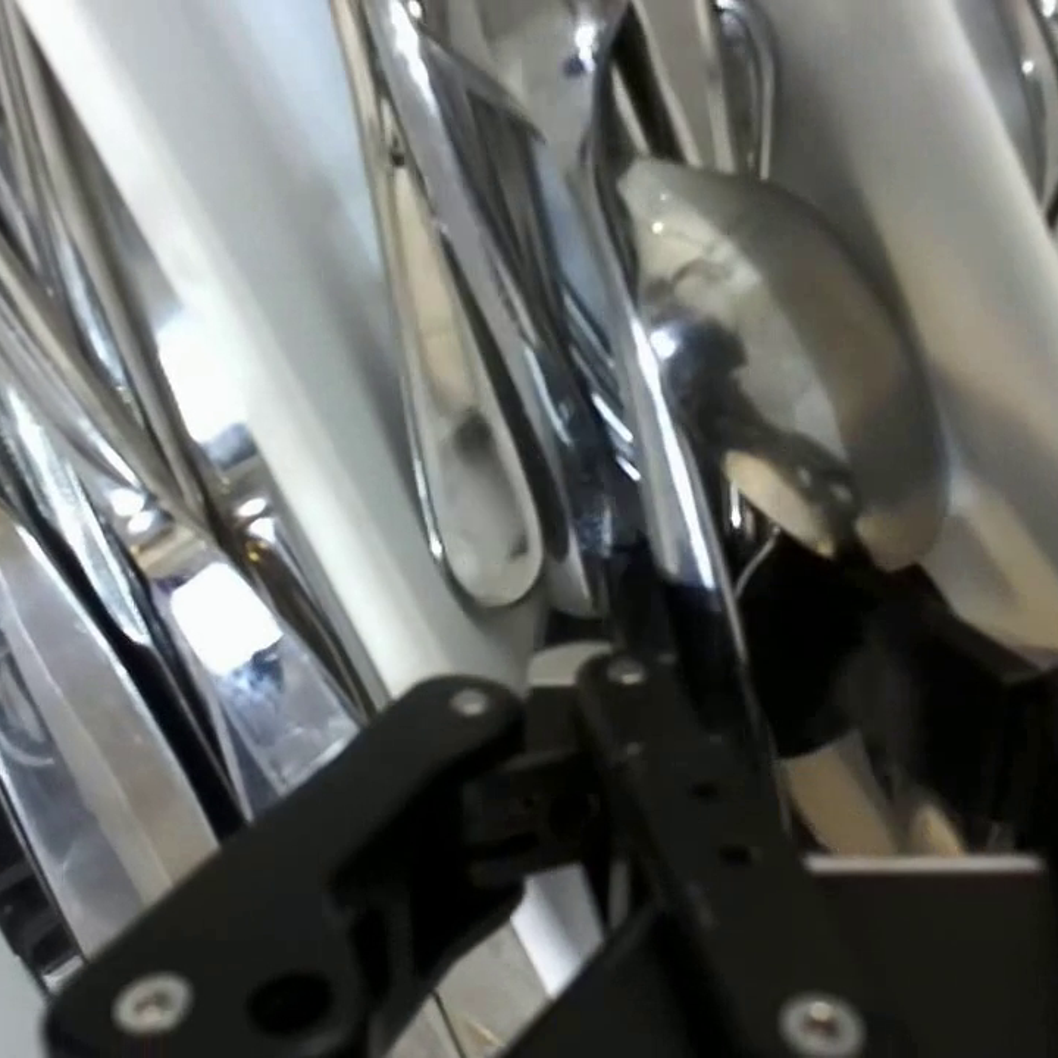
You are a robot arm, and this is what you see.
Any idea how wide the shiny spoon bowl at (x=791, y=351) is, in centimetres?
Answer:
3.3 cm
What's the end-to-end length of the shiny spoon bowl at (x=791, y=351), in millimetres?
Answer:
64 mm
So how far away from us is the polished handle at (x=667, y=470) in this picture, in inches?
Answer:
5.7 in
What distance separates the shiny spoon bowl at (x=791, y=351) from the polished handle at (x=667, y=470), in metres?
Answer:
0.023 m
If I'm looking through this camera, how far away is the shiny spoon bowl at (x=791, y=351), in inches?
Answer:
5.6 in
